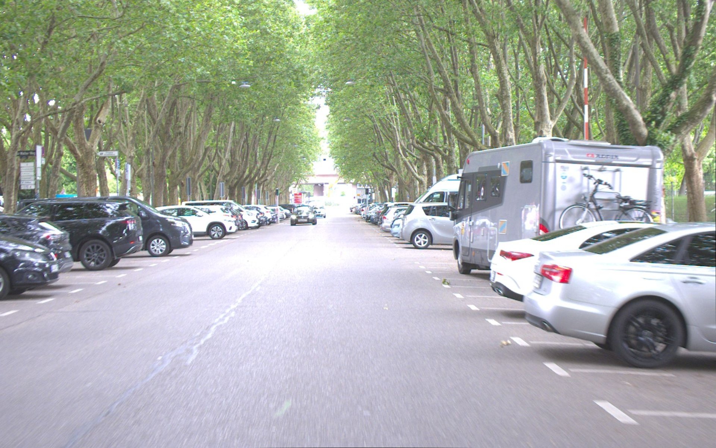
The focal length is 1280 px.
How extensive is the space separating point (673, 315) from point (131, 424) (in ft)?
18.9

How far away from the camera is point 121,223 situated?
32.3 metres

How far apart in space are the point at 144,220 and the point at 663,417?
24.3 meters

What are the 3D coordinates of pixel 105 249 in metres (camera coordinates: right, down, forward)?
(-6.33, 0.75, 32.30)

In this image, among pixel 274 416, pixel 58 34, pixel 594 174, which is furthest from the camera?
pixel 58 34

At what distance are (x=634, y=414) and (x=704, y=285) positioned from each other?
2978 mm

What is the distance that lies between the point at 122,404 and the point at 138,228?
22772 mm

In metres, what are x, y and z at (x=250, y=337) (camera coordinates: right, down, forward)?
(-1.23, 1.38, 15.03)

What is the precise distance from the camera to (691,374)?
40.7 feet

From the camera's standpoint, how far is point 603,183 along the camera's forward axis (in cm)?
2303

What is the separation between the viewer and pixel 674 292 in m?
12.2

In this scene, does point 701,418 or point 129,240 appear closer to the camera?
point 701,418

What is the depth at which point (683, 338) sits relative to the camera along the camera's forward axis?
12.3 m

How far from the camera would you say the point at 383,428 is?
28.9 ft

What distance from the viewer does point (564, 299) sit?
40.9 ft

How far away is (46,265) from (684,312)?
43.3 feet

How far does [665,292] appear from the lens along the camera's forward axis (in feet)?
40.2

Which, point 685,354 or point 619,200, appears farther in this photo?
point 619,200

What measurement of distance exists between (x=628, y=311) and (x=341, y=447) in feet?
16.2

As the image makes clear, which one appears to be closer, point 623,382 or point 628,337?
point 623,382

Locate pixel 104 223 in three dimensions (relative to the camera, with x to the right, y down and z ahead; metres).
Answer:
(-6.34, 0.11, 32.27)

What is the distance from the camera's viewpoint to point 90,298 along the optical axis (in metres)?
22.0

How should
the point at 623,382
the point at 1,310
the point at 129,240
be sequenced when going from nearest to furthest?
the point at 623,382 < the point at 1,310 < the point at 129,240
